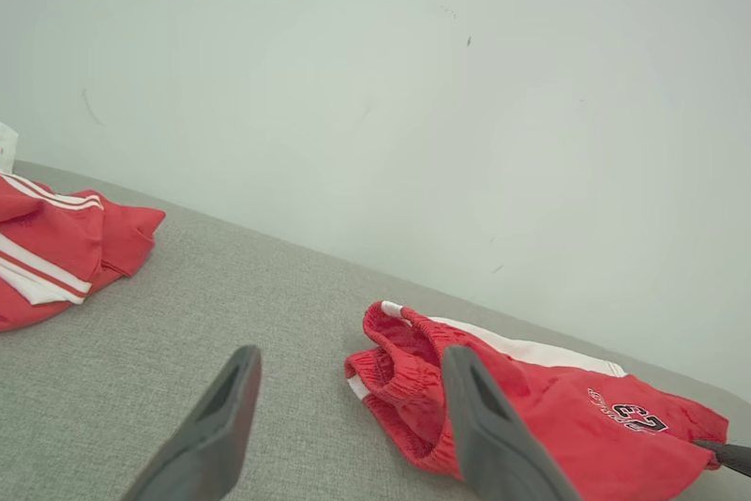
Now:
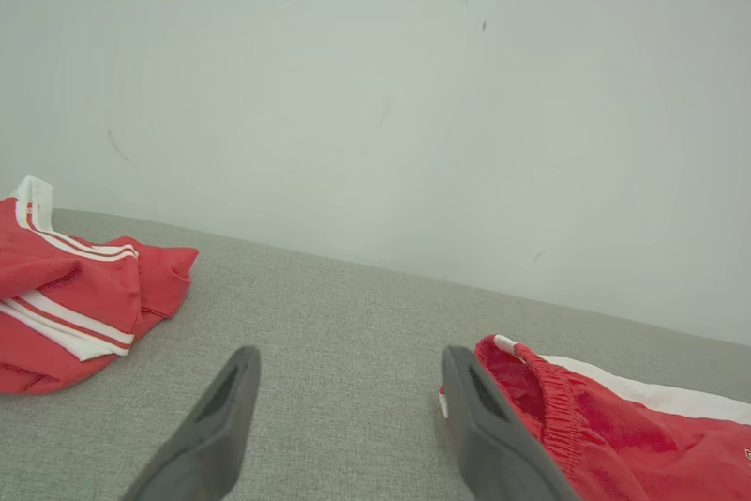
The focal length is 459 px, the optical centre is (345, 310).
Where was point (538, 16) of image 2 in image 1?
[519, 40]
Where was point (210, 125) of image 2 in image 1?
[189, 99]
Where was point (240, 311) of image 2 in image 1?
[202, 280]
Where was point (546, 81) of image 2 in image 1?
[520, 102]
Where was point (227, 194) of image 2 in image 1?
[199, 172]
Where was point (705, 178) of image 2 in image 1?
[654, 214]
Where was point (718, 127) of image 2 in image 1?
[671, 167]
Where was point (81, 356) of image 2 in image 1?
[33, 299]
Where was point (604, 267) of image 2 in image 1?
[555, 287]
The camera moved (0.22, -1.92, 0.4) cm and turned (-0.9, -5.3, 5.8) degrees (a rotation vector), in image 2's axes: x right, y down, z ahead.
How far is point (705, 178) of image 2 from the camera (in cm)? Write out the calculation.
In image 1: (654, 214)
Lens distortion: too large to triangulate
Depth ≈ 57.8 cm
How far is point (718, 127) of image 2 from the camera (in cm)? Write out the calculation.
In image 1: (671, 167)
Lens distortion: too large to triangulate
Depth ≈ 54.5 cm
